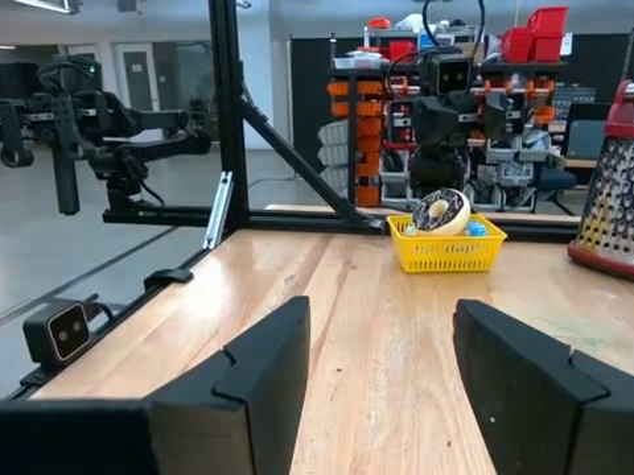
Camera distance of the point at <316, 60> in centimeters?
421.9 cm.
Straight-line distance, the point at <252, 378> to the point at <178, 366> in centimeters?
37.4 cm.
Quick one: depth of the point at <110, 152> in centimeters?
78.9 cm.
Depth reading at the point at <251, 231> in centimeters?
78.8 cm.
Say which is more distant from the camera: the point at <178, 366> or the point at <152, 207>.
The point at <152, 207>.
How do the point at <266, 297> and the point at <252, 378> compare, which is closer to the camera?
The point at <252, 378>.
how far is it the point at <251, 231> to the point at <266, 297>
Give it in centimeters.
27.1 cm.
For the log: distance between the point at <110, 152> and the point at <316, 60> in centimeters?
380.2 cm.
